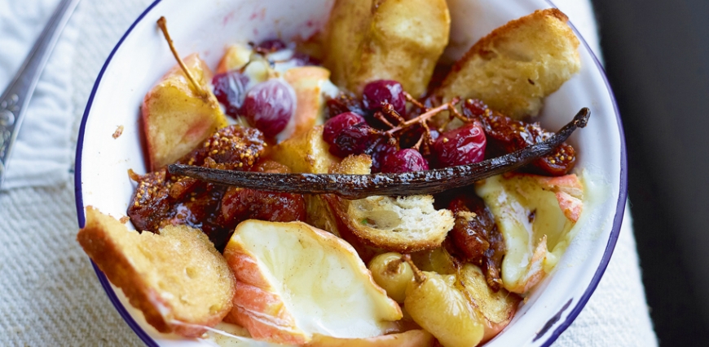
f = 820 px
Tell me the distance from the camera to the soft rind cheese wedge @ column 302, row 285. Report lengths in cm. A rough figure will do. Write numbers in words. twenty-seven centimetres
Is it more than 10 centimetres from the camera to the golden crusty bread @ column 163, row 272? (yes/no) yes
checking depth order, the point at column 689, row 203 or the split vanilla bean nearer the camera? the split vanilla bean
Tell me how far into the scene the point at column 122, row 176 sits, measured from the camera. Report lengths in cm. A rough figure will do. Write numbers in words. twenty-nine centimetres
